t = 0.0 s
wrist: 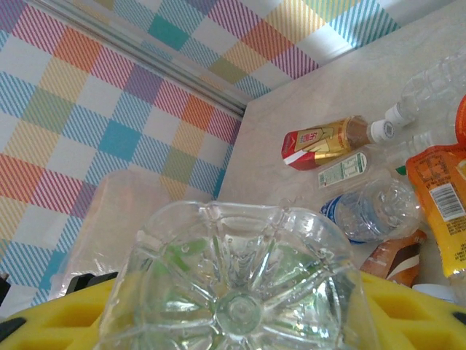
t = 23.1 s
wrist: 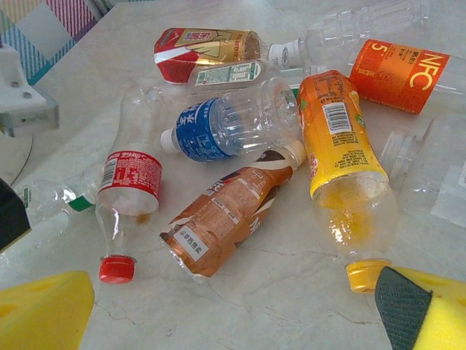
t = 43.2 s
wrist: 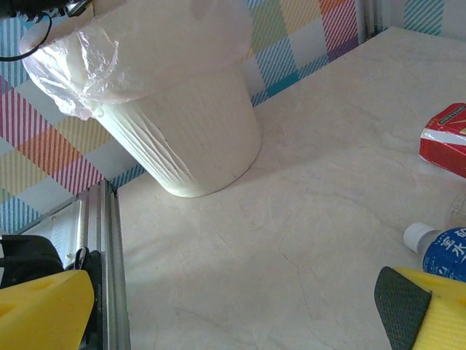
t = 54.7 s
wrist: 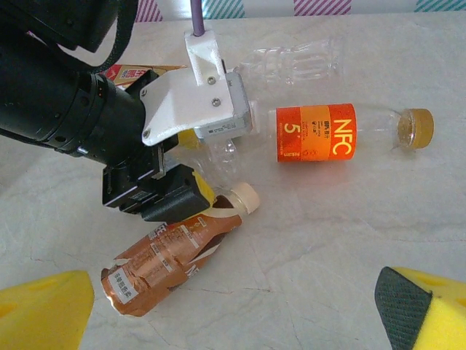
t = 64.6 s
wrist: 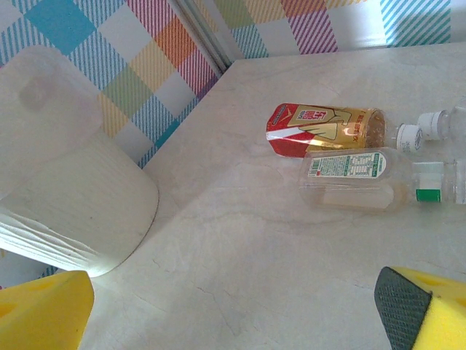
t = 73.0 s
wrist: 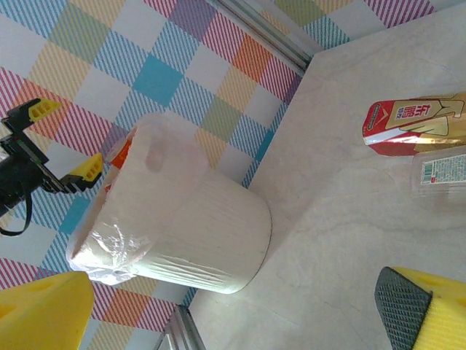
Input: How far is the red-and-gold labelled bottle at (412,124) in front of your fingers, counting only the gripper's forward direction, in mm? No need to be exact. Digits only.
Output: 247
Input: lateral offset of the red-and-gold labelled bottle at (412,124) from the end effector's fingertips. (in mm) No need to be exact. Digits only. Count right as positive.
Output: 203
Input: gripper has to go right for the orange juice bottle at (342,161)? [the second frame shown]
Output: Yes.
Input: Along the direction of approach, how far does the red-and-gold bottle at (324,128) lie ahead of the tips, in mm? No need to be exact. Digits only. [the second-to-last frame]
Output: 265
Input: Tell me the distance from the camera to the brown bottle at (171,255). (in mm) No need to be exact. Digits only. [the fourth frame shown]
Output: 251
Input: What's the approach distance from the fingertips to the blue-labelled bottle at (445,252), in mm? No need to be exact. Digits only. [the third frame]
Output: 121
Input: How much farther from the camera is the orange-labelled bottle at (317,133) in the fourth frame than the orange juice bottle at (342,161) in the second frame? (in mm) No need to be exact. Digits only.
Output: 48
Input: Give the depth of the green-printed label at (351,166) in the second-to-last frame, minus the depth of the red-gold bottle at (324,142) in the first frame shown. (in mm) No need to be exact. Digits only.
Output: -140
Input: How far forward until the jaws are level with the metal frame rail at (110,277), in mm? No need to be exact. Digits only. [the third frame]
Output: 266
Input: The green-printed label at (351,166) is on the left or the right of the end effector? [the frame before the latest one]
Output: right
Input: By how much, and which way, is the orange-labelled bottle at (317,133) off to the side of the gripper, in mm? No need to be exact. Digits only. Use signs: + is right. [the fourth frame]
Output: 83
